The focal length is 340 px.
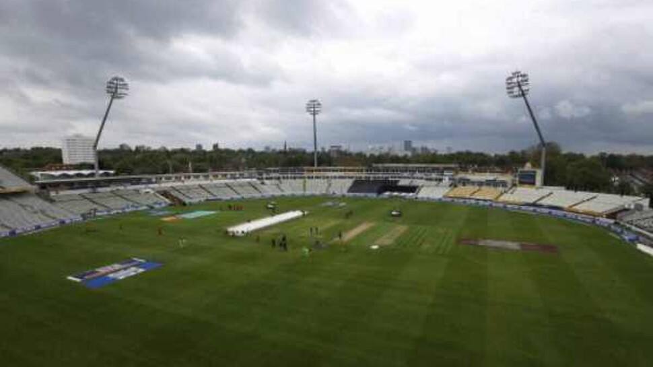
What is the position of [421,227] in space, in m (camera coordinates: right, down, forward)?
(11.15, 5.16, 40.28)

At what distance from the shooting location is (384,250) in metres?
30.0

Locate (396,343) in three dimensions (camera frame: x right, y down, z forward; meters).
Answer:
(3.00, 6.91, 14.73)

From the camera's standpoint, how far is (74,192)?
5662 cm

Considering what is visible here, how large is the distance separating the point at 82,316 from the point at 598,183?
3712 inches

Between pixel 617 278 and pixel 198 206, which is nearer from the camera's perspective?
pixel 617 278

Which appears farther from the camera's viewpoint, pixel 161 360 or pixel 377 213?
pixel 377 213

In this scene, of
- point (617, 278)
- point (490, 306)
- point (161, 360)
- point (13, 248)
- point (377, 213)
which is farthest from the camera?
point (377, 213)

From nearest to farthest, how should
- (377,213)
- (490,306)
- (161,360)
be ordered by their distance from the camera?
1. (161,360)
2. (490,306)
3. (377,213)

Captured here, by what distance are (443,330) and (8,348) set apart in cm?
1912

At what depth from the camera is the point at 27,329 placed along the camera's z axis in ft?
53.6

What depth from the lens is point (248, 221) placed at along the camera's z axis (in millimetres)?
43281

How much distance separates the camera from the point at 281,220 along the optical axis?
43844 millimetres

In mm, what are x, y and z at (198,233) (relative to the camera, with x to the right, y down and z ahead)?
(-13971, 5456, 37406)

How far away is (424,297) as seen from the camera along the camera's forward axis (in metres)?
19.6

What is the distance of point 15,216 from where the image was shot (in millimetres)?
41844

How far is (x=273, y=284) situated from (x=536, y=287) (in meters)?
16.3

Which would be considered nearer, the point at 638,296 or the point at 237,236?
the point at 638,296

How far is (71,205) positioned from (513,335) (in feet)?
194

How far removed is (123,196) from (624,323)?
67.2 m

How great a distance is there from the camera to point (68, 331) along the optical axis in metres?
16.1

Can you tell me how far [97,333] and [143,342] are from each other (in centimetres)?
269

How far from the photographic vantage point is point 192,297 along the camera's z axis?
64.7 ft
